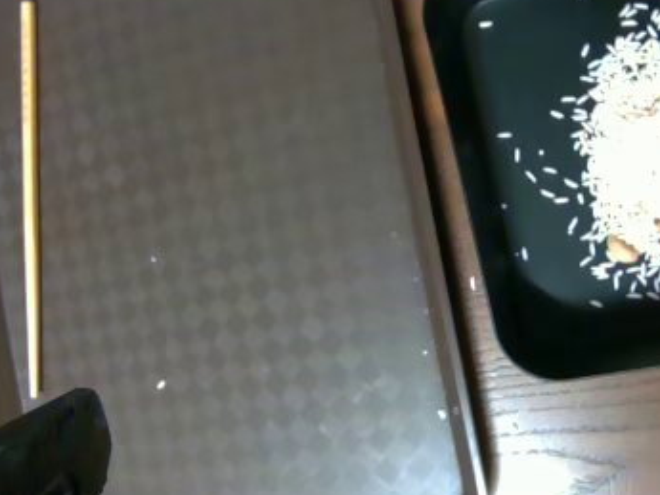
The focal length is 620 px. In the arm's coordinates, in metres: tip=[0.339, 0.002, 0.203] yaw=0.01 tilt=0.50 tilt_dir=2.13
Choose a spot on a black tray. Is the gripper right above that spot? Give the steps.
Black tray: at (467, 167)
Going straight down, the gripper lands at: (526, 291)
Error right in the picture: about -0.027 m
Error up in the picture: about 0.059 m
Picture right, in the arm's axes = (cos(yaw), sin(yaw)) = (cos(0.01), sin(0.01)) = (1.000, 0.010)
Picture up, in the arm's axes = (-sin(yaw), cos(yaw)) = (-0.010, 1.000)
Move = error right * picture right + error up * picture up = -0.027 * (1.000, 0.010) + 0.059 * (-0.010, 1.000) = (-0.028, 0.059) m
New position = tip + move = (0.339, 0.002) + (-0.028, 0.059) = (0.311, 0.061) m
Distance to move = sqrt((-0.028)^2 + 0.059^2) = 0.065 m
Lined up (within 0.02 m)? 0.065 >= 0.02, so no
